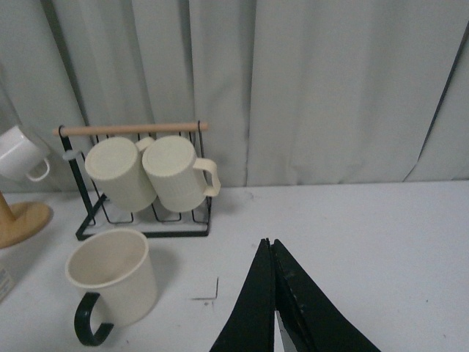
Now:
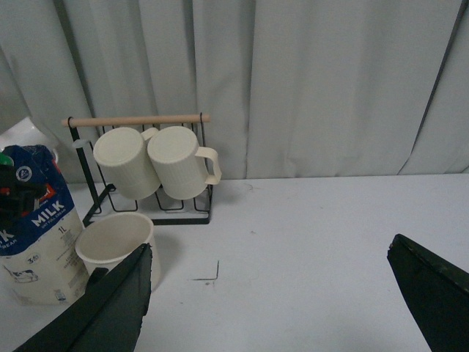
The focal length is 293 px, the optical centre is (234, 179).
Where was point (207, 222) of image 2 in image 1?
[206, 235]
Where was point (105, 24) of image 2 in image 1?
[97, 27]
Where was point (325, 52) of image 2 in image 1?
[329, 56]
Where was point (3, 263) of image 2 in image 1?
out of view
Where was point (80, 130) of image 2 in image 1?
[72, 139]
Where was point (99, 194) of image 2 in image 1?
[93, 205]
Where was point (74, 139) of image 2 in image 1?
[66, 149]
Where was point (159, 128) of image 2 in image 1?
[155, 138]
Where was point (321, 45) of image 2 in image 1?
[325, 49]
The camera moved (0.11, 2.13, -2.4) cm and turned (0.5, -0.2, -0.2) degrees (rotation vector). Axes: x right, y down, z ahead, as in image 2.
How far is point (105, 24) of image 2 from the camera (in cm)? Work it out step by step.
In image 1: (97, 27)
Lens distortion: small
Without the rotation = (97, 27) rotated by (-0.5, 0.2, 0.2) degrees = (99, 30)
Shift in x = 99 - 105 = -6 px, too small to triangulate
Depth by eye ≈ 44.4 cm
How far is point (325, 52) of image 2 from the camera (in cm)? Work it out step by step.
In image 1: (329, 56)
Lens distortion: small
Without the rotation = (329, 56) rotated by (-0.5, 0.2, 0.2) degrees = (330, 59)
Shift in y = 59 - 52 = 7 px, too small to triangulate
Depth by eye ≈ 48.2 cm
